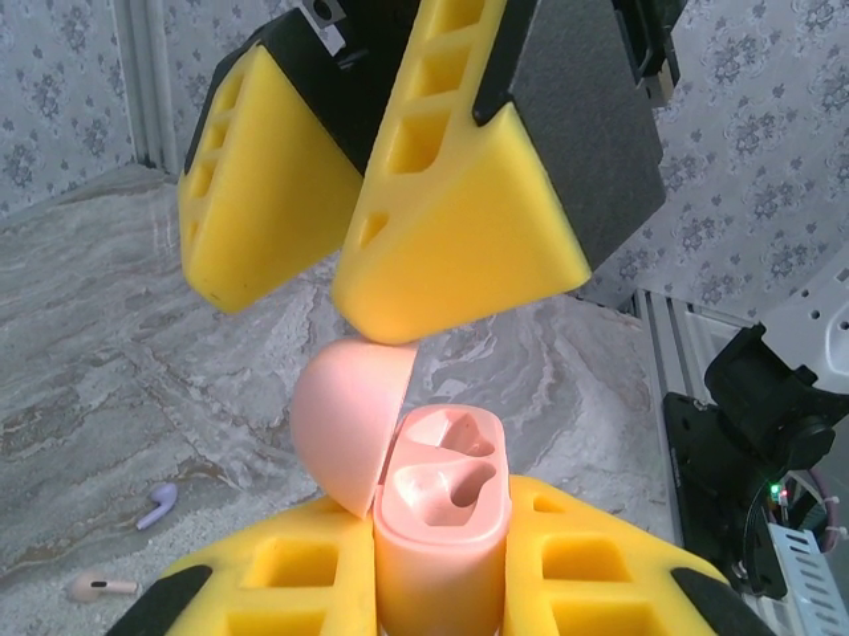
Prompt: How much does the hinged lid measure along its longest side?
Response: 0.9 inches.

Prompt: What depth would a depth sensor at the camera report for the purple earbud at pixel 157,505?
Response: 13.6 inches.

Prompt: Of the two, the pale pink earbud at pixel 105,584 and the charging case, which is closest to the camera?
Response: The charging case.

